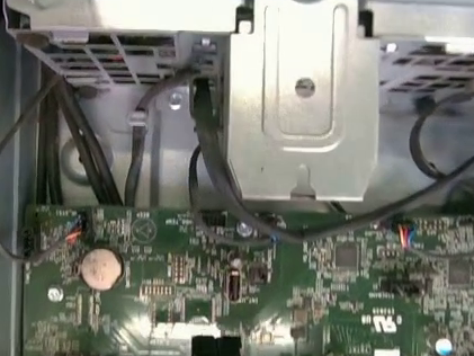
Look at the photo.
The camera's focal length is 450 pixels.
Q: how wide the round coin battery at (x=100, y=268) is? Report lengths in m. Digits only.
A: 0.020
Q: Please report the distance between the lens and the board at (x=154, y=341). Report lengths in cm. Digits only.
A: 22.4
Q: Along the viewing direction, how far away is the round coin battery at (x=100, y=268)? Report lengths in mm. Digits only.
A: 218
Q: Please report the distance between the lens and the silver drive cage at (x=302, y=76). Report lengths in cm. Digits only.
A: 14.2
